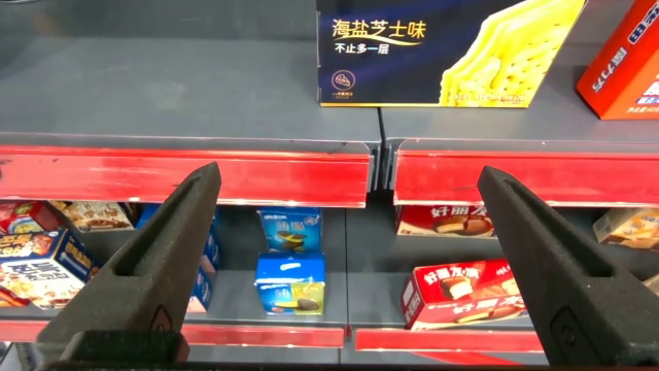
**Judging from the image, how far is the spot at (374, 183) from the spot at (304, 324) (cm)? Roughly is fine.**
around 37 cm

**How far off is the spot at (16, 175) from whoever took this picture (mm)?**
around 238 mm

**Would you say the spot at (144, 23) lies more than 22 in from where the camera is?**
no

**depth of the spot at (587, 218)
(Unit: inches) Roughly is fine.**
around 25 in

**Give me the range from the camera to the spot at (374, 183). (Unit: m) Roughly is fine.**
around 0.24 m

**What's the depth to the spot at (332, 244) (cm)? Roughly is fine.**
around 62 cm

